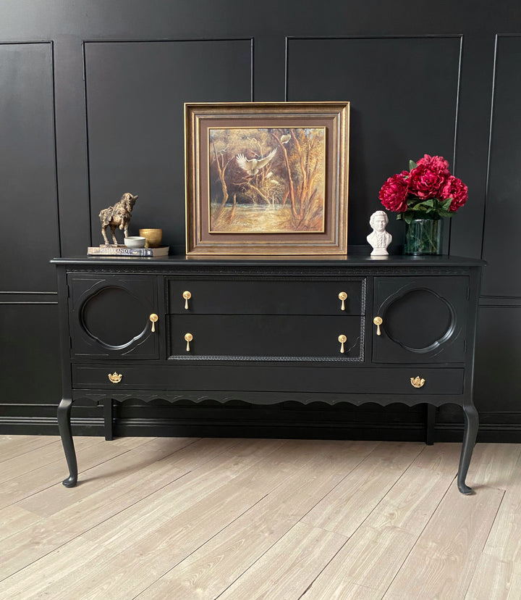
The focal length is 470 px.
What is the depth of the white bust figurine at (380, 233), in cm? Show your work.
Edge pixels: (377, 210), (380, 256)
Physical span: about 21.6 cm
Span in the image = sqrt((380 - 377)^2 + (256 - 210)^2) = 46 px
Depth = focal length * physical span / span in the image = 470 * 21.6 / 46 = 220.7 cm
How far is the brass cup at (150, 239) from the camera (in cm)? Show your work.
Edge pixels: (139, 235), (162, 235)
Physical span: about 11.5 cm
Span in the image = 162 - 139 = 23 px
Depth = focal length * physical span / span in the image = 470 * 11.5 / 23 = 235.0 cm
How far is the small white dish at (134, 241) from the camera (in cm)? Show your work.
Edge pixels: (124, 242), (146, 242)
Physical span: about 10.2 cm
Span in the image = 146 - 124 = 22 px
Depth = focal length * physical span / span in the image = 470 * 10.2 / 22 = 217.9 cm
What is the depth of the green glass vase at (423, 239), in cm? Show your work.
Edge pixels: (404, 236), (442, 236)
Physical span: about 17.3 cm
Span in the image = 442 - 404 = 38 px
Depth = focal length * physical span / span in the image = 470 * 17.3 / 38 = 214.0 cm
